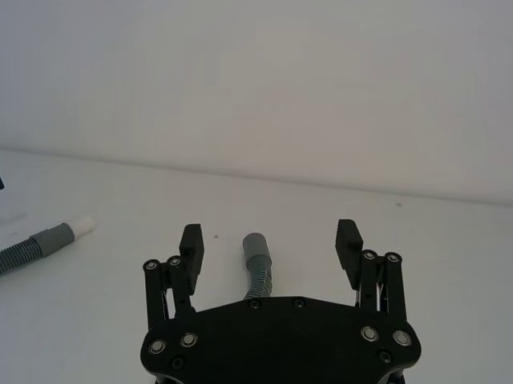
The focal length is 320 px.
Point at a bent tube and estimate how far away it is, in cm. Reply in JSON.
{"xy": [258, 259], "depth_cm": 31.8}
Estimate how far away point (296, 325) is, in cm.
10.6
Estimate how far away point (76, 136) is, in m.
0.53
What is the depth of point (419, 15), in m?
0.35
